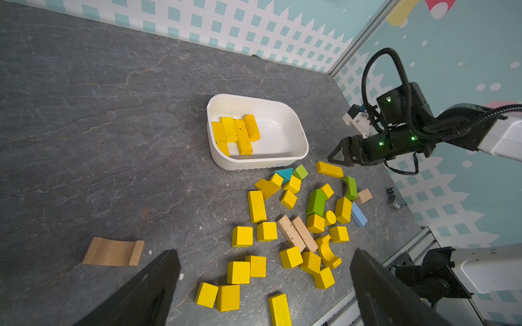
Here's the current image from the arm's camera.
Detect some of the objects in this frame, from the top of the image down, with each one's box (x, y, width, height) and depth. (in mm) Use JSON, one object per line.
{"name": "yellow block", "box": [243, 115, 17, 27], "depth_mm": 450}
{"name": "yellow block", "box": [220, 117, 18, 26], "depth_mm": 439}
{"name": "yellow block", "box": [234, 119, 19, 36], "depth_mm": 433}
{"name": "green block", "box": [292, 164, 17, 16], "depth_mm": 457}
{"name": "blue triangle block", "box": [271, 168, 23, 17], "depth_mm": 436}
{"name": "yellow block", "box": [283, 175, 19, 19], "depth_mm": 430}
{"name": "green block", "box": [306, 189, 21, 28], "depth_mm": 445}
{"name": "yellow block", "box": [247, 190, 20, 33], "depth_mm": 374}
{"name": "yellow block", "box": [281, 190, 16, 19], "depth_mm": 423}
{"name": "yellow block", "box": [335, 197, 17, 27], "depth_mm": 466}
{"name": "blue block", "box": [352, 202, 15, 25], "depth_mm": 502}
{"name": "yellow block", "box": [257, 222, 21, 20], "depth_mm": 348}
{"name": "yellow block", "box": [232, 226, 21, 21], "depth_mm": 324}
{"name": "yellow block", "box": [245, 256, 21, 22], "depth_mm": 315}
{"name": "yellow block", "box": [227, 261, 23, 23], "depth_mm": 295}
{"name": "yellow block", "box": [195, 282, 23, 26], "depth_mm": 266}
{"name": "yellow block", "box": [216, 284, 24, 28], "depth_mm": 273}
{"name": "yellow block", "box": [268, 294, 24, 32], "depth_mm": 312}

